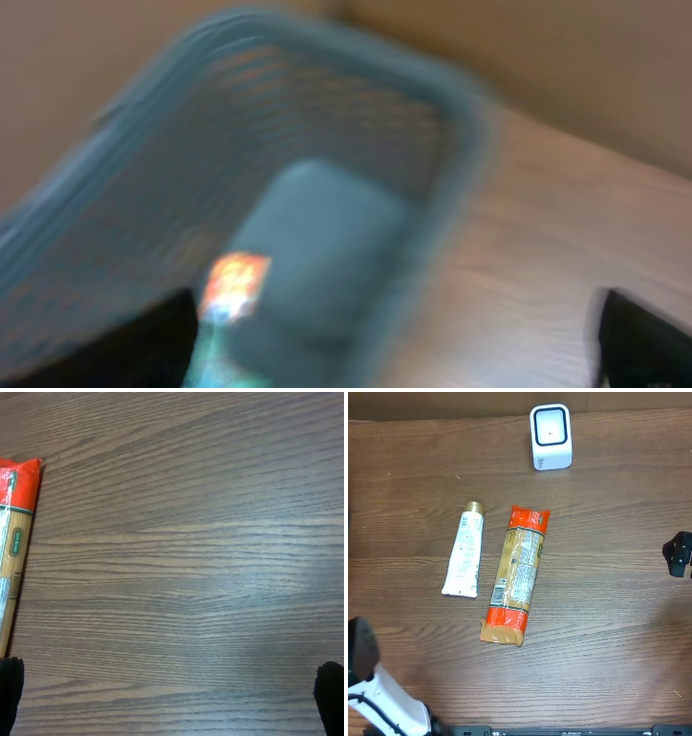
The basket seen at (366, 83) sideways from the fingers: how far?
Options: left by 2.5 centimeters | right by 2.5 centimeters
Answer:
left by 2.5 centimeters
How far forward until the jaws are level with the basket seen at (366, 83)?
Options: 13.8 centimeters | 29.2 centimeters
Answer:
29.2 centimeters
